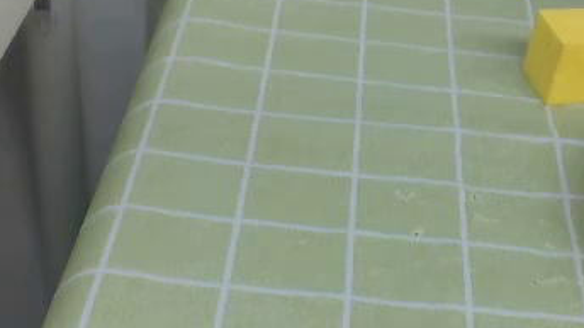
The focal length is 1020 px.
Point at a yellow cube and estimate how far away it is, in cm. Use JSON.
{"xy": [574, 58], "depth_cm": 52.9}
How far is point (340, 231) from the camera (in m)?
0.45
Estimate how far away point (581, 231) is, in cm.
46.1
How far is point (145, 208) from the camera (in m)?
0.45
